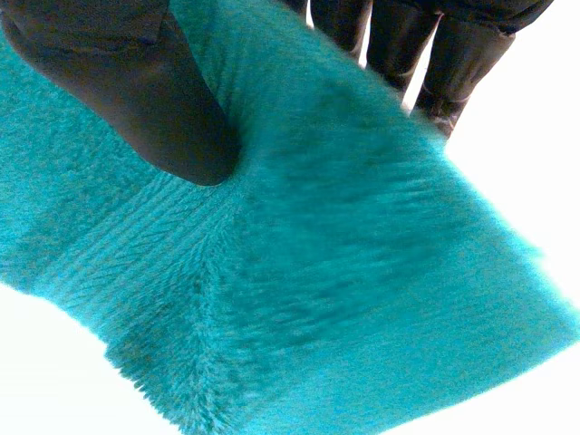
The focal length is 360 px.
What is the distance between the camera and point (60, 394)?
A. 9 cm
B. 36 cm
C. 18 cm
B
